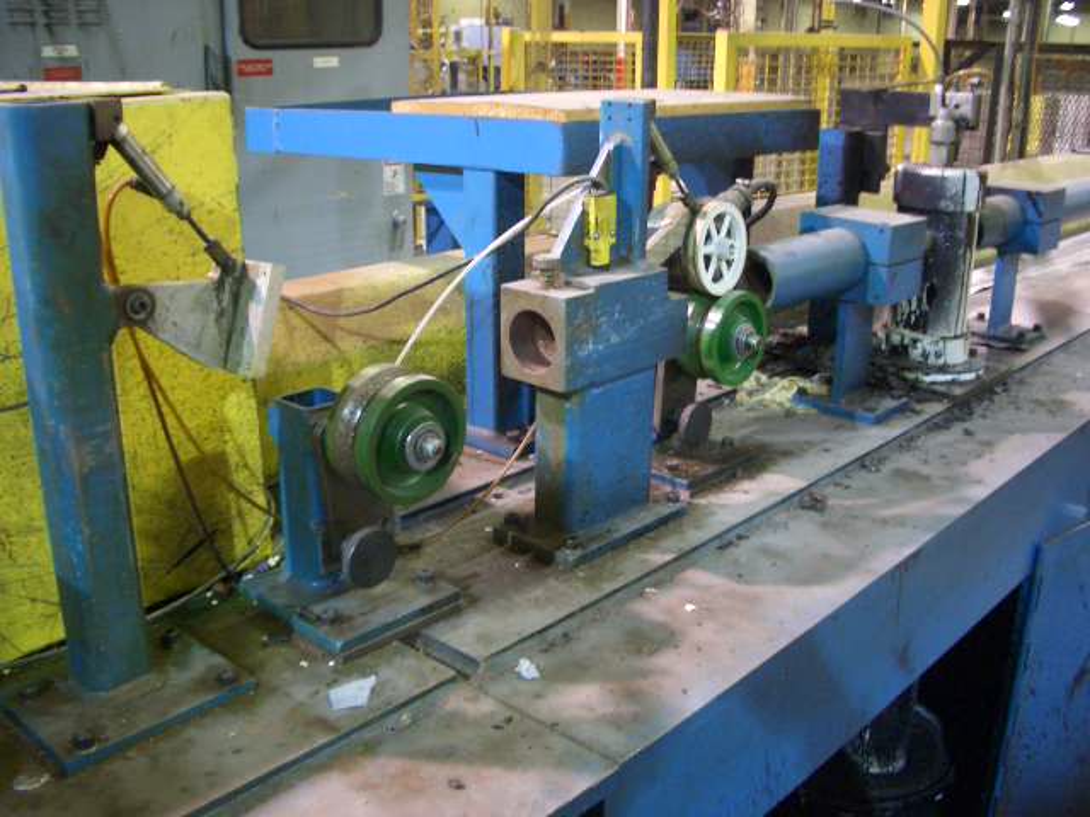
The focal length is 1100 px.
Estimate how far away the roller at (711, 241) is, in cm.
218.0
